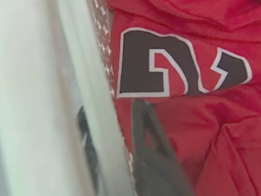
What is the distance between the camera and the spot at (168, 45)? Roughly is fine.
The depth is 0.23m.

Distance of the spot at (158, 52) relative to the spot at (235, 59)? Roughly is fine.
Just about 0.05m.

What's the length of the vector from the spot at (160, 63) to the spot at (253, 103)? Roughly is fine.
Somewhere around 0.07m.

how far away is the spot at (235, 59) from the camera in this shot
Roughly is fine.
About 0.23m.

